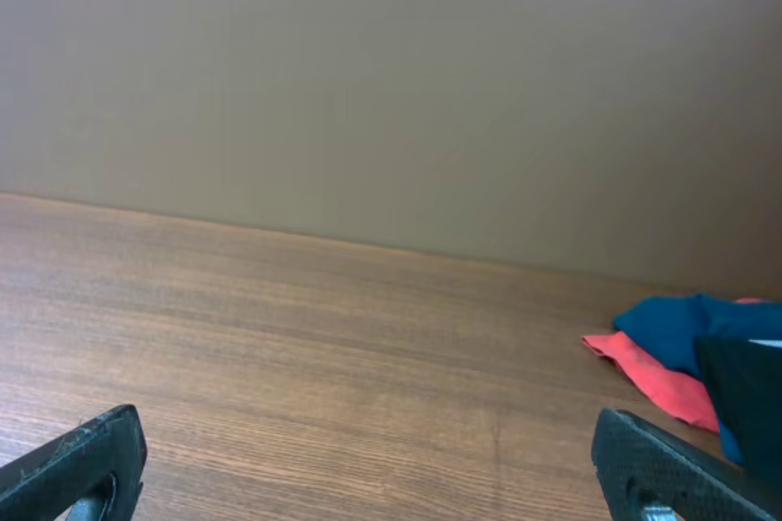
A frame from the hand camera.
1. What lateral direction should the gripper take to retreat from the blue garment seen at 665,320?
Left
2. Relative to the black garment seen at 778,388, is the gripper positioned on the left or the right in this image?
Left
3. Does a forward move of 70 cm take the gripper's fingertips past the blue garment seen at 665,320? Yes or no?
Yes
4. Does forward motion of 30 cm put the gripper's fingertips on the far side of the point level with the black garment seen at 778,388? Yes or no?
Yes
